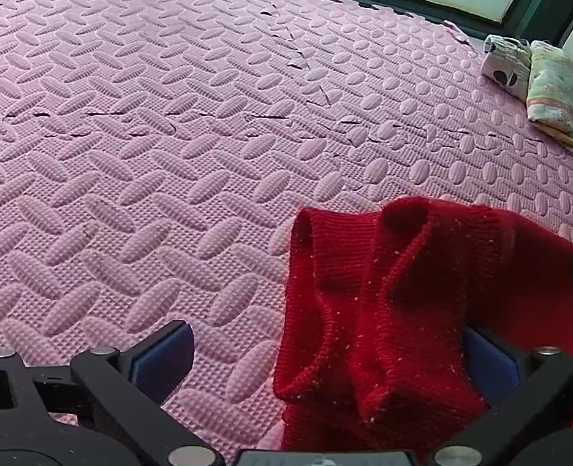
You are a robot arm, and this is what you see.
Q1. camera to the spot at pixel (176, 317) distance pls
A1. 19.8 centimeters

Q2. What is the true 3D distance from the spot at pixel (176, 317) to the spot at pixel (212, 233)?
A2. 5.4 centimeters

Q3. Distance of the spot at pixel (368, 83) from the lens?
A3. 39.2 centimeters

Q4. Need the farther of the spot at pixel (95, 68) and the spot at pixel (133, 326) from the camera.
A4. The spot at pixel (95, 68)

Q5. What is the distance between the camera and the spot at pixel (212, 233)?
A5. 23.5 centimeters

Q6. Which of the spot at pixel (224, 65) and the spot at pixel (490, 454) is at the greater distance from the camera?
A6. The spot at pixel (224, 65)

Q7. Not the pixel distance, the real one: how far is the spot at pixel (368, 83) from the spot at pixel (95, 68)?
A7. 23.5 centimeters

